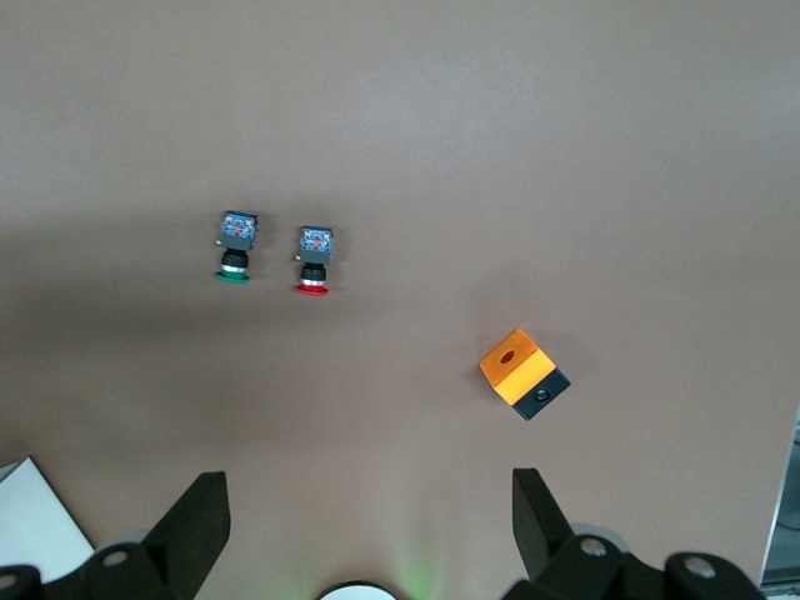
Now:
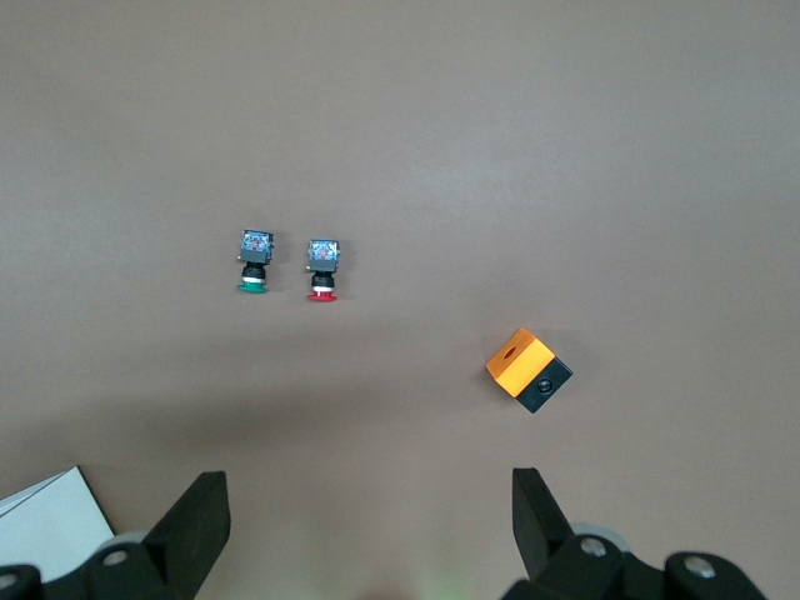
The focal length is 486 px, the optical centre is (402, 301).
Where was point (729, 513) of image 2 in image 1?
[686, 500]
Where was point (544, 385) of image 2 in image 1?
[541, 394]
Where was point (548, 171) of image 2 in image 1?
[564, 167]
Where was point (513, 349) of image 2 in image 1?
[510, 353]
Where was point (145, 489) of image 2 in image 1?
[111, 479]
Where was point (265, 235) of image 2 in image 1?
[249, 219]
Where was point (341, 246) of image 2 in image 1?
[335, 235]
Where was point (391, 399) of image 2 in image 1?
[379, 394]
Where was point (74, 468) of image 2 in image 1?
[27, 458]
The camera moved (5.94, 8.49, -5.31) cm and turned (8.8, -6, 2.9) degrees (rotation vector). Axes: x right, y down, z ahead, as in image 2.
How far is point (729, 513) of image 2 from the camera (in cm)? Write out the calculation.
Same point in image 1: (686, 500)
Lens distortion: small
Corrected for the turn = (686, 500) rotated by (-8.8, 6, -2.9) degrees = (800, 595)
Shift in y = 595 - 513 = 82 px
Pixels from centre = 595 - 301 = 294 px
Depth = (focal length · move down - pixels from centre · move ahead) / shift = (486 · 8.49 - 294 · (-5.31)) / 82 = (4126.14 - (-1561.14)) / 82 = 5687.28 / 82 = 69.4 cm
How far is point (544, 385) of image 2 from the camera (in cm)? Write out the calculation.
Same point in image 1: (541, 394)
Lens distortion: small
Corrected for the turn = (541, 394) rotated by (-8.8, 6, -2.9) degrees = (612, 470)
Shift in y = 470 - 385 = 85 px
Pixels from centre = 470 - 301 = 169 px
Depth = (focal length · move down - pixels from centre · move ahead) / shift = (486 · 8.49 - 169 · (-5.31)) / 85 = (4126.14 - (-897.39)) / 85 = 5023.53 / 85 = 59.1 cm
